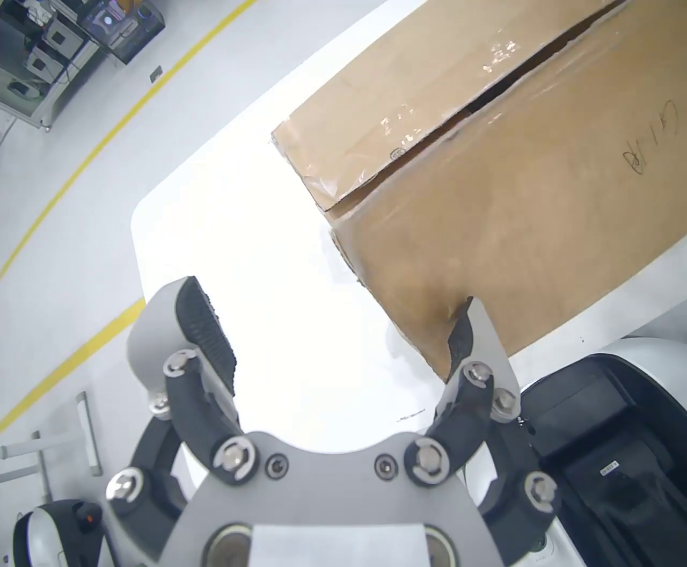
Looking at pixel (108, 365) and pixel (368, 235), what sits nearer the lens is pixel (368, 235).
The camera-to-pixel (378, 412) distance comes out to 30.8 centimeters.
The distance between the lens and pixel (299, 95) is 43.2 centimeters.
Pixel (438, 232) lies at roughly 10.9 centimeters from the camera.
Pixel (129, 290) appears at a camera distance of 142.5 centimeters.
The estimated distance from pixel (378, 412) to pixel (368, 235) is 26.7 centimeters.
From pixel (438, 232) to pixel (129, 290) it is 179.3 centimeters.
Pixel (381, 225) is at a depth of 10.8 centimeters.
